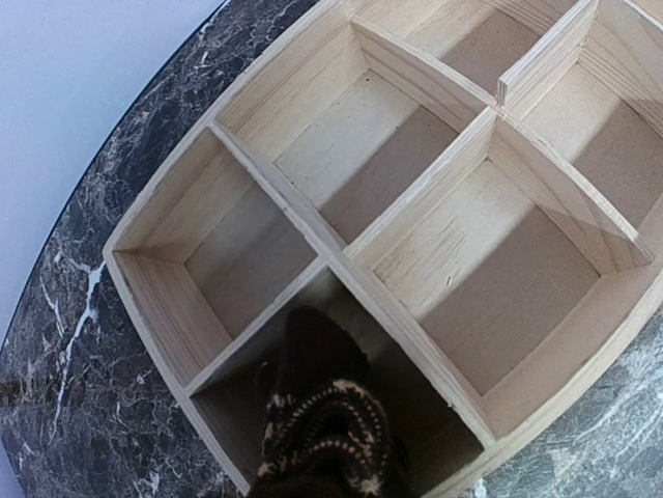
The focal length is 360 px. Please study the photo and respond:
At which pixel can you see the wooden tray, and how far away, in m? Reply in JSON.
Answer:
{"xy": [414, 198], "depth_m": 0.106}

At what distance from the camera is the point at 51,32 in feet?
0.550

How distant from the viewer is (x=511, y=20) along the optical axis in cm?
14.3

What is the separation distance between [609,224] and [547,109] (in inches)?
2.96

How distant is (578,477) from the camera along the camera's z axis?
0.347 ft

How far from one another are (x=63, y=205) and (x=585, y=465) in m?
0.418

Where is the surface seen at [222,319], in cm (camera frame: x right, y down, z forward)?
(-5.0, 3.4, 17.0)

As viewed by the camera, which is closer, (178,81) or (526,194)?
(526,194)

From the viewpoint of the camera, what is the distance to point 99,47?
0.204 meters

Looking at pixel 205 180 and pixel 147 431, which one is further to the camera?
pixel 147 431

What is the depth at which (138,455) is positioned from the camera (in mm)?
190

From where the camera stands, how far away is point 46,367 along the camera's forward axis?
0.243 meters

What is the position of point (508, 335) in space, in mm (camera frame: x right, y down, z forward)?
(75, 34, 128)

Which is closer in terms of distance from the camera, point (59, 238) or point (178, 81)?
point (178, 81)

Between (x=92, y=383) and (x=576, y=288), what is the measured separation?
30.1 centimetres

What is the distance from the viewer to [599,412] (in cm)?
10.8

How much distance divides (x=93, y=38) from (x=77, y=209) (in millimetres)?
137

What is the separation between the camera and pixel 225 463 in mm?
104
